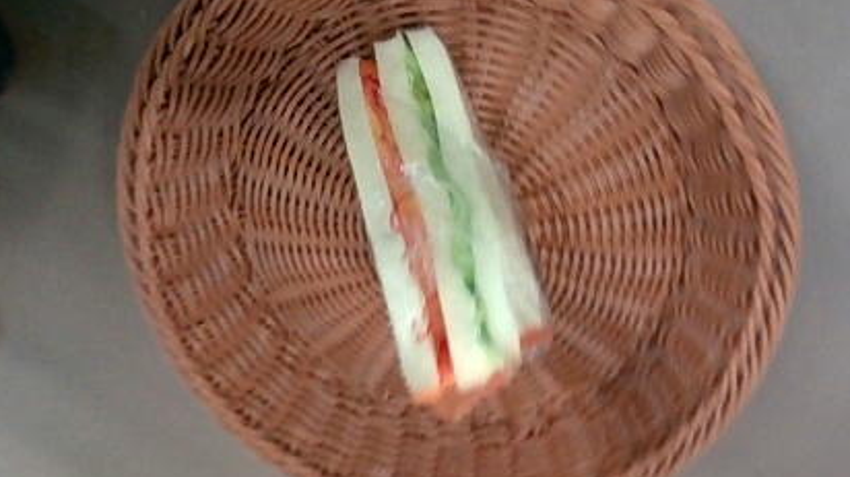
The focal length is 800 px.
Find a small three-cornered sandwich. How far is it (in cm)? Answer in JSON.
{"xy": [432, 226], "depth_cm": 28.9}
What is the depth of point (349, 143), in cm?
31.1
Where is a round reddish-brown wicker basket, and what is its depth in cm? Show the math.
Location: (661, 226)
Endpoints: (173, 359), (745, 54)
Size in pixels = √((745 − 173)² + (359 − 54)²) = 648 px
Actual size ≈ 28.4 cm
Depth = focal length × actual size / size in pixels = 800 × 28.4 / 648 = 35.1 cm
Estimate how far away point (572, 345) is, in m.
0.401
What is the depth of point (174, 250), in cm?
37.7
